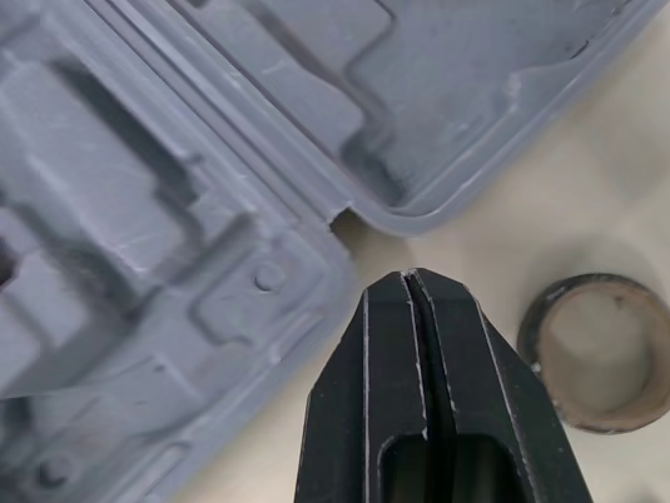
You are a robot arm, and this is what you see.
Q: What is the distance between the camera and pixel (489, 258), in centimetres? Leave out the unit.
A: 13.6
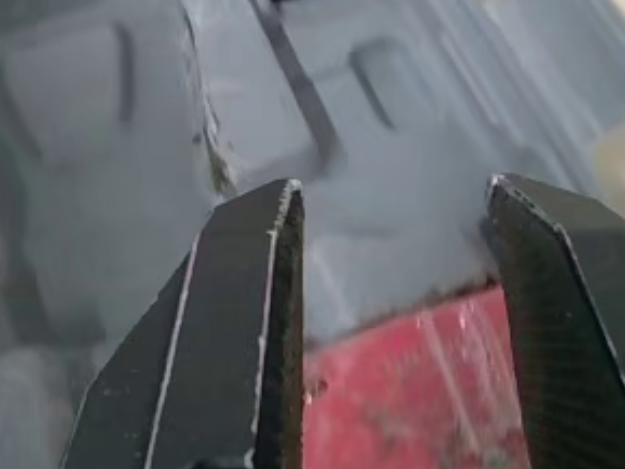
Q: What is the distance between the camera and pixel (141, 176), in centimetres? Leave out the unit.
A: 16.9
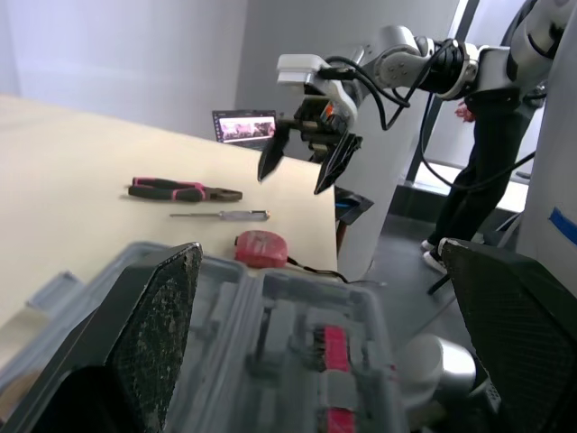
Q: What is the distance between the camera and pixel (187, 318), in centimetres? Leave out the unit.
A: 9.1
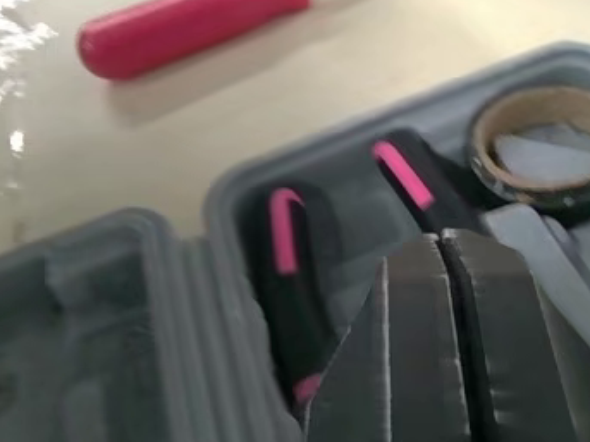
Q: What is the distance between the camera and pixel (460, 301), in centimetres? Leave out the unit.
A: 7.1
